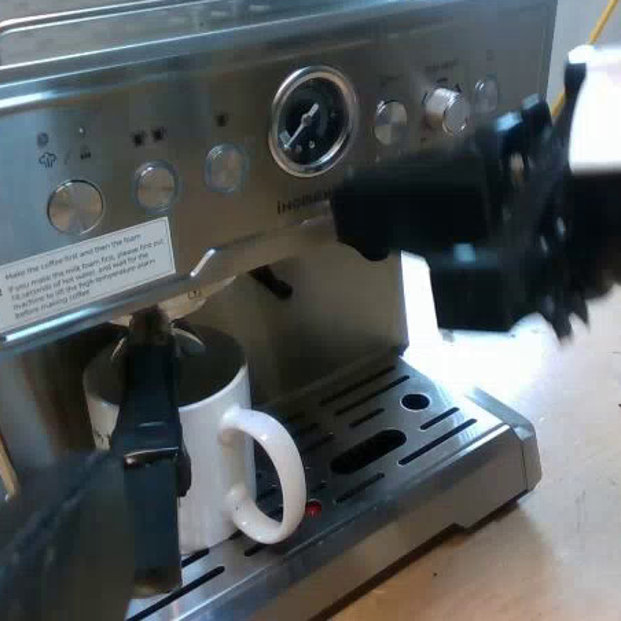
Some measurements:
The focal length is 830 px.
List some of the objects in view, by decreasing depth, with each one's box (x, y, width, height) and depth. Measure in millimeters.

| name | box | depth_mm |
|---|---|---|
| white mug | [84, 327, 222, 227] | 401 |
| black portafilter | [110, 308, 81, 288] | 300 |

